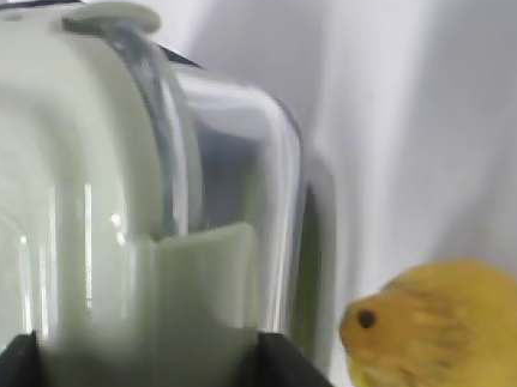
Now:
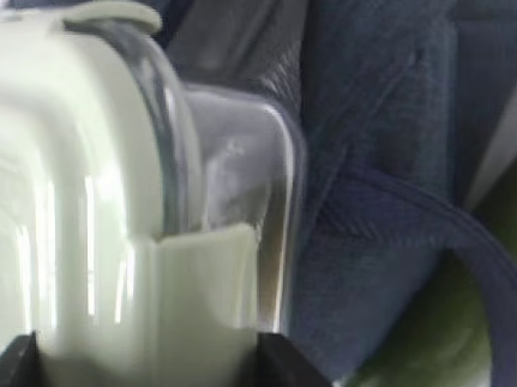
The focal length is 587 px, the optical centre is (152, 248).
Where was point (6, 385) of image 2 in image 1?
on the gripper
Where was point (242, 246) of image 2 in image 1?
moved
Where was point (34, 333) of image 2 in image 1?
moved
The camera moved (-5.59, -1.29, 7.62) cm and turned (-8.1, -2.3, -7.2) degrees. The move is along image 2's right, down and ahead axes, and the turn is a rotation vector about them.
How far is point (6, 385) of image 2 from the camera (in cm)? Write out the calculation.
Match in image 1: it moves with the camera, so can't triangulate
Estimated depth ≈ 9.3 cm
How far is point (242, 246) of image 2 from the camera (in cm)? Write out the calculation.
Match in image 1: it moved, so can't triangulate
Estimated depth ≈ 9.7 cm
